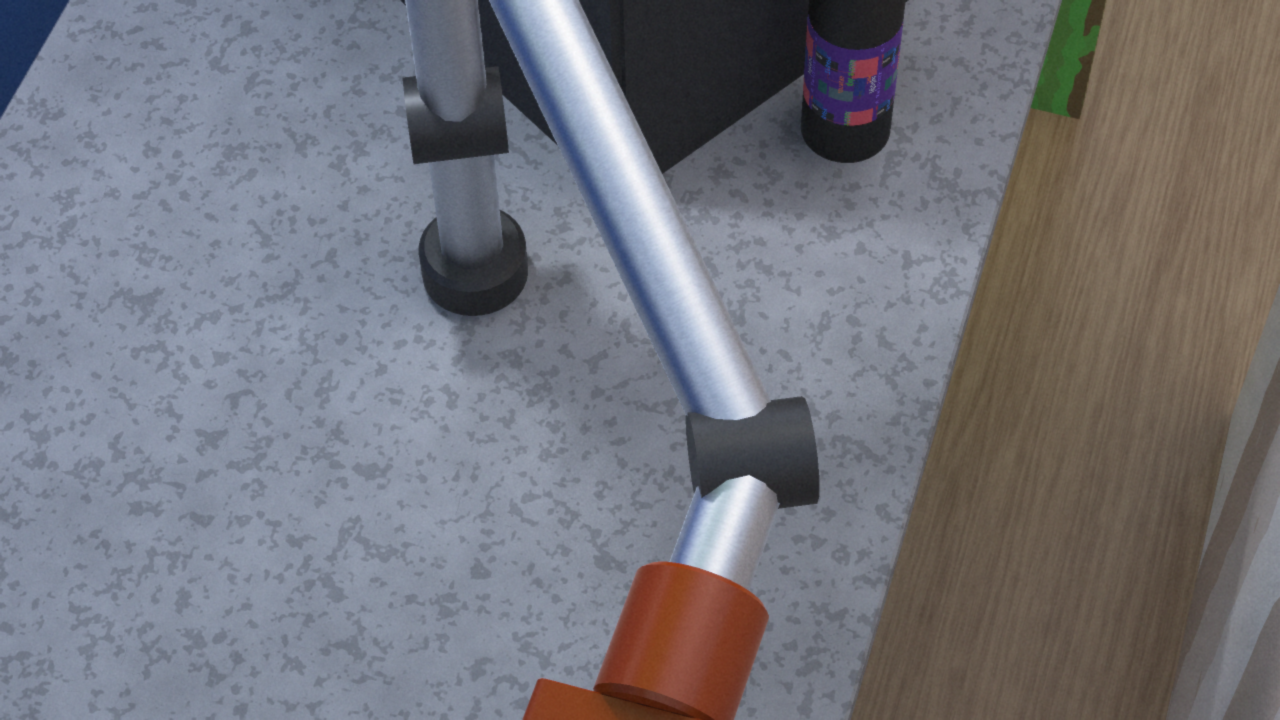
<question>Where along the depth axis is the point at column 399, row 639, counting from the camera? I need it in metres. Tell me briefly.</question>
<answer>About 1.41 m from the camera.</answer>
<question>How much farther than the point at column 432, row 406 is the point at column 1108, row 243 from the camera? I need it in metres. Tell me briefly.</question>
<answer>Estimated 0.95 m.</answer>
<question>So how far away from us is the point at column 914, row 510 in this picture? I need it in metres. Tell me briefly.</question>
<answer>Close to 2.29 m.</answer>
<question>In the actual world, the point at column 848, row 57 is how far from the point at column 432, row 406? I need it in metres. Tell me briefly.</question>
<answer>They're about 0.34 m apart.</answer>
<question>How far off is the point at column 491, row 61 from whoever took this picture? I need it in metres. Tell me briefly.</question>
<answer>Close to 1.61 m.</answer>
